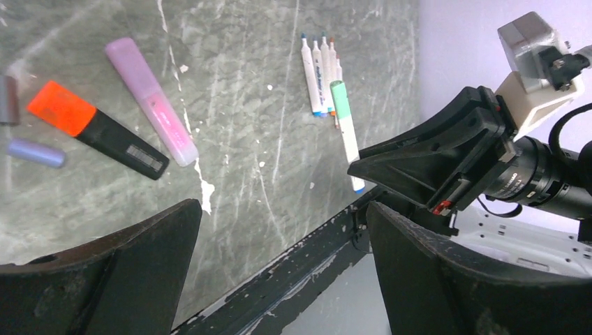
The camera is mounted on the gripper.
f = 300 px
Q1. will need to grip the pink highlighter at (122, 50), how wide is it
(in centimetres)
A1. Best guess: 2.2 centimetres.

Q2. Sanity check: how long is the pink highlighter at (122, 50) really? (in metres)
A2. I'd say 0.116 metres.

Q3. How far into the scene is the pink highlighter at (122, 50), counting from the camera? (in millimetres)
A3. About 232 millimetres.

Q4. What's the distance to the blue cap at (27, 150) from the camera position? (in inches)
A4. Roughly 8.0 inches.

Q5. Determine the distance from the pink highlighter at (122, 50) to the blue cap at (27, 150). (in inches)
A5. Best guess: 3.8 inches.

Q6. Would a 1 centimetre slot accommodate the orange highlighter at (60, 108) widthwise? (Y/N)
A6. N.

